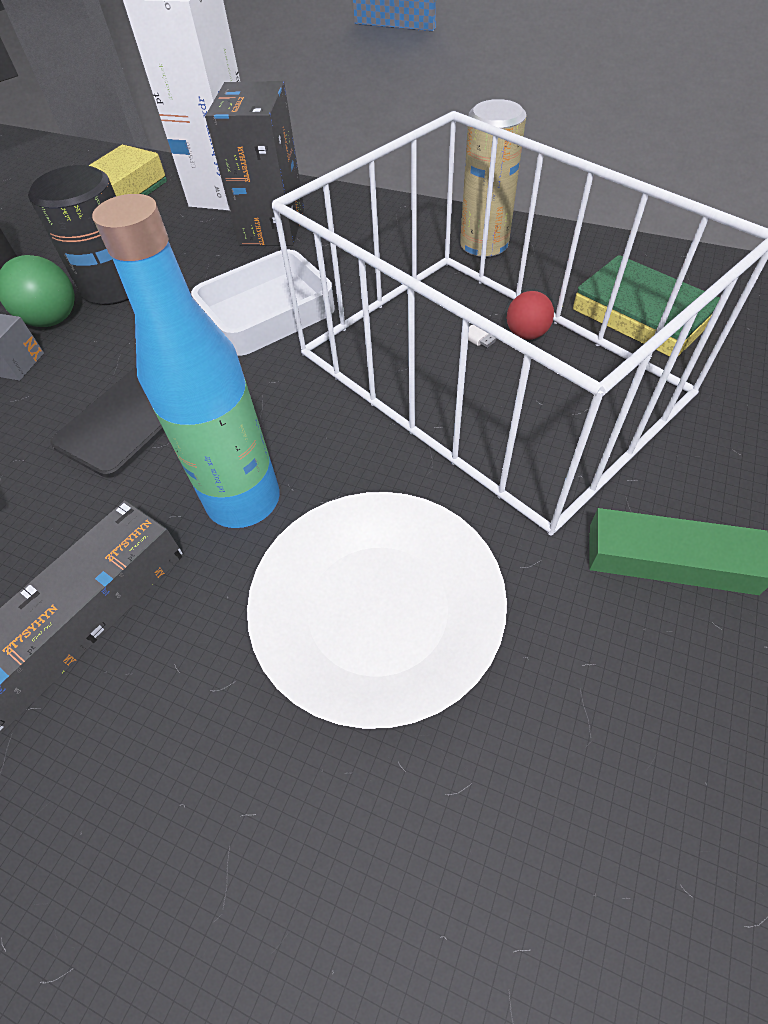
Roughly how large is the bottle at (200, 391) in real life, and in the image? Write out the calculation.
Physical size ≈ 23.1 cm
Edges: (105, 201), (263, 517)
Size in pixels = √((263 − 105)² + (517 − 201)²) = 353 px
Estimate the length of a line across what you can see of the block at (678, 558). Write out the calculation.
Physical size ≈ 4.4 cm
Edges: (675, 582), (683, 519)
Size in pixels = √((683 − 675)² + (582 − 519)²) = 64 px
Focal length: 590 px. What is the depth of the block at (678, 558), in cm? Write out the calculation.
Depth = focal length × physical size ÷ size in pixels = 590 × 4.4 ÷ 64 = 40.6 cm
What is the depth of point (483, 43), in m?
2.59
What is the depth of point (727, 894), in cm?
30.8
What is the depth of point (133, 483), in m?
0.48
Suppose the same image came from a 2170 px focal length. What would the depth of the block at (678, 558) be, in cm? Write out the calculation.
Depth = focal length × physical size ÷ size in pixels = 2170 × 4.4 ÷ 64 = 149.2 cm
